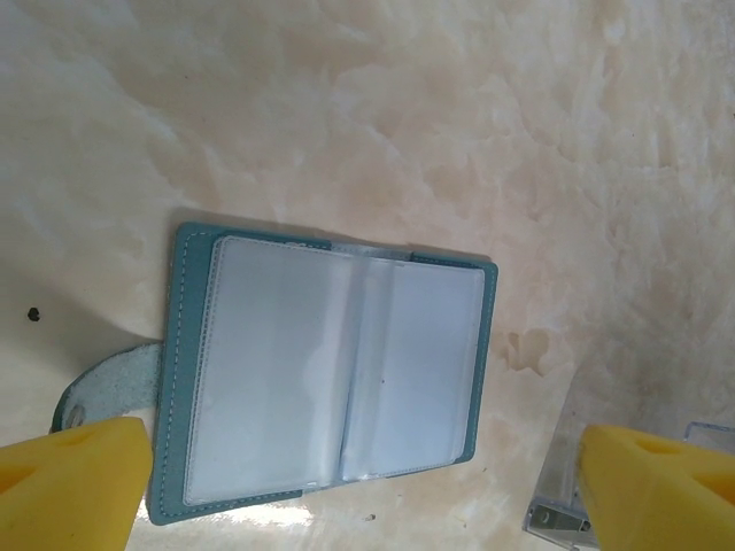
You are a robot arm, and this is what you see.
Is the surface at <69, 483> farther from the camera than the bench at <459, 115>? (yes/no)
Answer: no
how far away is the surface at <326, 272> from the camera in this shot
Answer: 18.3 centimetres
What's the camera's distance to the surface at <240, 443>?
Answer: 16.4 centimetres
